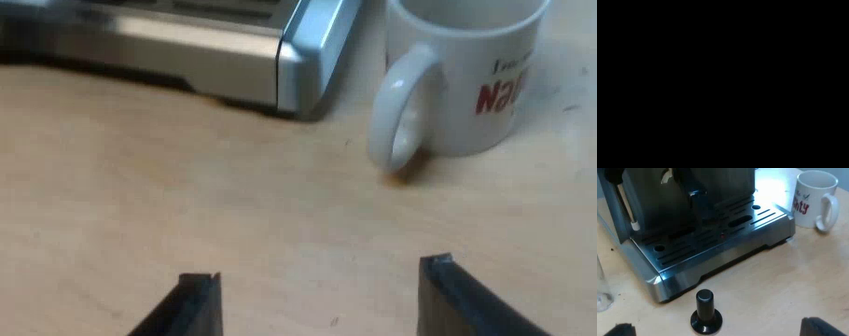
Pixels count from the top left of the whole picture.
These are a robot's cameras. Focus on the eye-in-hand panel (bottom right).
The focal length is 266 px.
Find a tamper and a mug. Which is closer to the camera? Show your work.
Tamper: pixel (705, 311), depth ≈ 37.6 cm
Mug: pixel (814, 199), depth ≈ 53.4 cm
Comparison: 37.6 < 53.4
Closer to the camera: tamper
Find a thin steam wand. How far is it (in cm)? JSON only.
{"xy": [626, 205], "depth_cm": 42.7}
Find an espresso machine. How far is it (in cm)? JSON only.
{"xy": [677, 194], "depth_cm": 48.0}
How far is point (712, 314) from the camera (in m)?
0.39
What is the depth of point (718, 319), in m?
0.41
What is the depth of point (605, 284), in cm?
42.2
